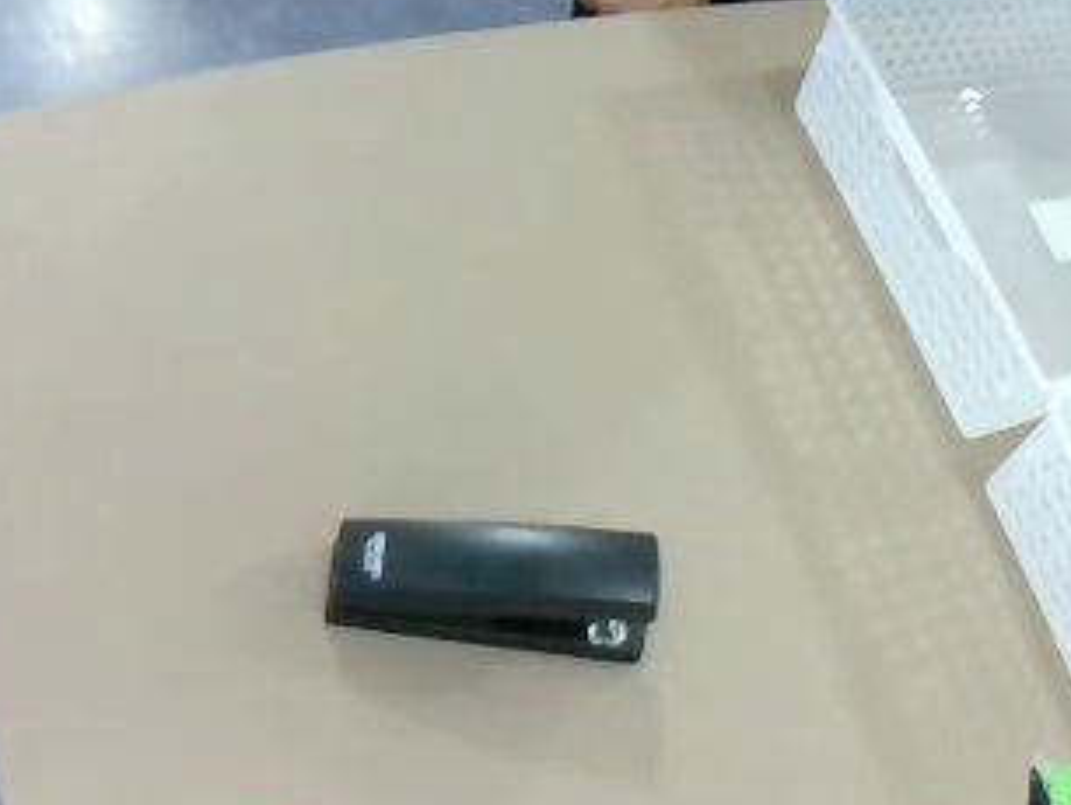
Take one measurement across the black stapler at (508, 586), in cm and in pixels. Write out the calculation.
Real span: about 11.3 cm
Edge pixels: (330, 571), (657, 599)
Apparent span = sqrt((657 - 330)^2 + (599 - 571)^2) = 328 px
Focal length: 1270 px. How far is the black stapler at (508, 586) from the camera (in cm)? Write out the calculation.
Distance from the camera = focal length * real span / apparent span = 1270 * 11.3 / 328 = 43.8 cm
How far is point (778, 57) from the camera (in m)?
0.627
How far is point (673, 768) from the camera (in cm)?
46.7
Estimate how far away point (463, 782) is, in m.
0.446
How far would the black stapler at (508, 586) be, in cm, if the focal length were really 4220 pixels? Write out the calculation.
Distance from the camera = focal length * real span / apparent span = 4220 * 11.3 / 328 = 145.4 cm
